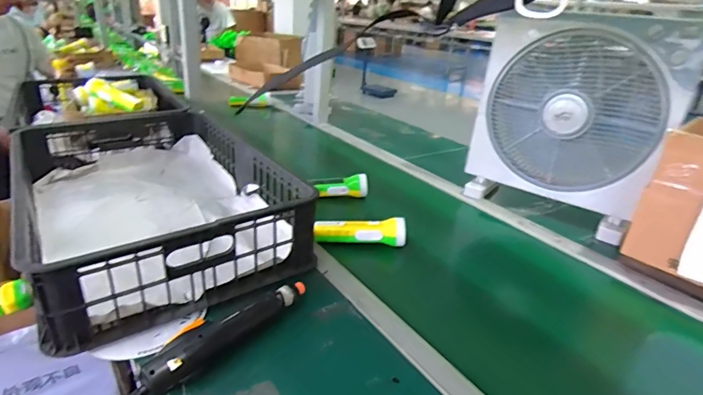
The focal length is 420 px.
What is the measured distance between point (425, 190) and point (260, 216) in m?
0.985

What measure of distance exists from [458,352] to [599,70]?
90.0 centimetres

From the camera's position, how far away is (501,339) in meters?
1.242

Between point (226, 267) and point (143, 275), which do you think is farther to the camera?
point (226, 267)

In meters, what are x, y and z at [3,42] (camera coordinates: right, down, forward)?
(-1.249, -0.558, 1.448)

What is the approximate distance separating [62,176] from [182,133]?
0.295m

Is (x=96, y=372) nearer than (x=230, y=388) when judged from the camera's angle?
No

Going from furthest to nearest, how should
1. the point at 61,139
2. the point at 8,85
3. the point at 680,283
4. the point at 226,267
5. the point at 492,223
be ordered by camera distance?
the point at 8,85 → the point at 492,223 → the point at 61,139 → the point at 680,283 → the point at 226,267

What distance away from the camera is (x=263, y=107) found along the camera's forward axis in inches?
70.09

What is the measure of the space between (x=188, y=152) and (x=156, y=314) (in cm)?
60.7

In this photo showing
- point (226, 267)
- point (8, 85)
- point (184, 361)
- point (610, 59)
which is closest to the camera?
point (184, 361)

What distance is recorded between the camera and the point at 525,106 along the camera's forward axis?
0.963 meters

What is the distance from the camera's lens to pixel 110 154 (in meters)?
0.996

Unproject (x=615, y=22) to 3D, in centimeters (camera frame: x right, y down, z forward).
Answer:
(49.9, -33.5, 81.5)

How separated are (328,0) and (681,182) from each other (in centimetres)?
112.5

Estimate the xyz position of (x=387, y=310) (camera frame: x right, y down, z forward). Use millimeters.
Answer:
(53, 171, 652)

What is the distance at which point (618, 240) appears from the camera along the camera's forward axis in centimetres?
85.9

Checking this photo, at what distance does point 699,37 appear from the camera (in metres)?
0.760

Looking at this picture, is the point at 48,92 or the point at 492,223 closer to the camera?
the point at 492,223

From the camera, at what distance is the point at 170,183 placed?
3.272 feet

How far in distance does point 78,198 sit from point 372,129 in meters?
0.985

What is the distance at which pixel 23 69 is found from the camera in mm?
1455

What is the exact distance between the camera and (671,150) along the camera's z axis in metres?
0.711
